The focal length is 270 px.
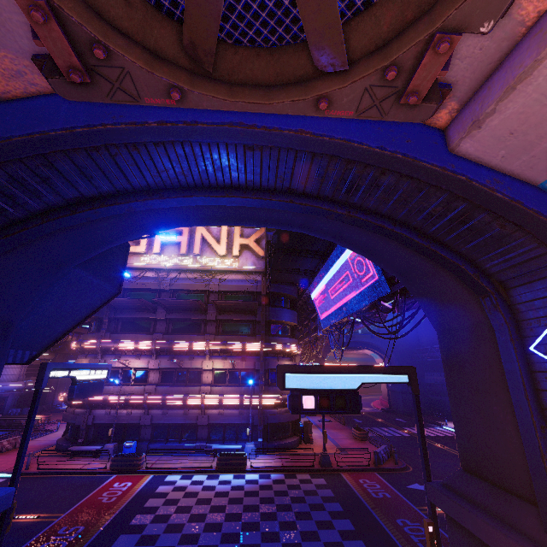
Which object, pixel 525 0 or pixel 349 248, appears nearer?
pixel 525 0

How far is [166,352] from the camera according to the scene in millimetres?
26078

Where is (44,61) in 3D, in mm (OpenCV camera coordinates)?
(-3084, -2854, 3676)

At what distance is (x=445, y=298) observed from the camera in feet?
26.5

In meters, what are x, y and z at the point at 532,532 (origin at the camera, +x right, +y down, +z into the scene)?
(5.15, 5.14, 5.43)

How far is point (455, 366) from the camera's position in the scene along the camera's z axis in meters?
8.12

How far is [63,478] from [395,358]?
1863 inches

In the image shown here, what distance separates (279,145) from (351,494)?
66.8 feet

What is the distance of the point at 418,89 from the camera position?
364 centimetres

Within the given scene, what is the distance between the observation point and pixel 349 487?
17812mm

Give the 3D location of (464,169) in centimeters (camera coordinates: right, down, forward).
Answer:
(337, -183, 482)

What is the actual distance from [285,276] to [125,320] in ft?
54.8

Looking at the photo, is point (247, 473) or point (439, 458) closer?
point (247, 473)

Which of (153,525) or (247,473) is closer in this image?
(153,525)

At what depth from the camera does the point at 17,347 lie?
1123cm

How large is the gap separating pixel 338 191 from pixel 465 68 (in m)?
2.98

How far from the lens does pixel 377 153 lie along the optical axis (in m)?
4.91

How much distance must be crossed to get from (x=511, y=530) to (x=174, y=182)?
34.7 feet

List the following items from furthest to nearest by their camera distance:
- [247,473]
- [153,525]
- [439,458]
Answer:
[439,458]
[247,473]
[153,525]

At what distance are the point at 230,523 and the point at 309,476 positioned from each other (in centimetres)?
792

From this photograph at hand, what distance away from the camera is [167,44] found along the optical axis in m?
3.64

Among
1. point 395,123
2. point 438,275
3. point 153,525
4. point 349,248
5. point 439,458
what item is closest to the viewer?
point 395,123

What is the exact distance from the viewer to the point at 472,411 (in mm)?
7461
